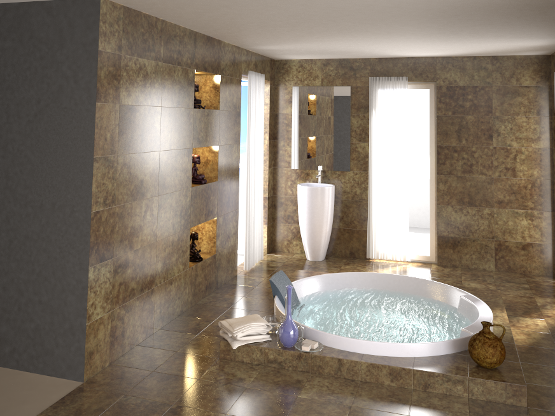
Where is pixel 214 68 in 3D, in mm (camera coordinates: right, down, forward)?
(-630, -1359, 5296)

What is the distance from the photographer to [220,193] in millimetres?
5715

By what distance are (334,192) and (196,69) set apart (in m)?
2.66

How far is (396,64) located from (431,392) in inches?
159

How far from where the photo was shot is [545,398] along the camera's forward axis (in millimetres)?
3773

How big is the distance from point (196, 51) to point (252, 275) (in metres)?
2.60

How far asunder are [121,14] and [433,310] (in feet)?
11.7

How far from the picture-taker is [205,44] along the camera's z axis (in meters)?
5.07

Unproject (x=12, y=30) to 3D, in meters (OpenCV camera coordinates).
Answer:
(-1.89, -1.24, 3.74)

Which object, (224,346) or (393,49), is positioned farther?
(393,49)

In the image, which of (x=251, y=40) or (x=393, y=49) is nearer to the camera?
(x=251, y=40)

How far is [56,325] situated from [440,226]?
4.48 metres

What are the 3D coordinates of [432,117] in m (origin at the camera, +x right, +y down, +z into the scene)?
(1.91, -1.09, 6.70)

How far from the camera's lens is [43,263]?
152 inches

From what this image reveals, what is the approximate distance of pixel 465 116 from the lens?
6.49 m

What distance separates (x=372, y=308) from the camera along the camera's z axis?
200 inches

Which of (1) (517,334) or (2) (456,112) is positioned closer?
(1) (517,334)

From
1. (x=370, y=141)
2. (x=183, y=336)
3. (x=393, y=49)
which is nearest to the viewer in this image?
(x=183, y=336)

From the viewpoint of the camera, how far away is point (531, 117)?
6.27m

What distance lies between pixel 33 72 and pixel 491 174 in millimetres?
5066

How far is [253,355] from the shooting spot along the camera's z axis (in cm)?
417

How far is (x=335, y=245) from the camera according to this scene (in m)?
7.21

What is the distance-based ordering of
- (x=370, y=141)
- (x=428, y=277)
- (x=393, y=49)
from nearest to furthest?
1. (x=393, y=49)
2. (x=428, y=277)
3. (x=370, y=141)
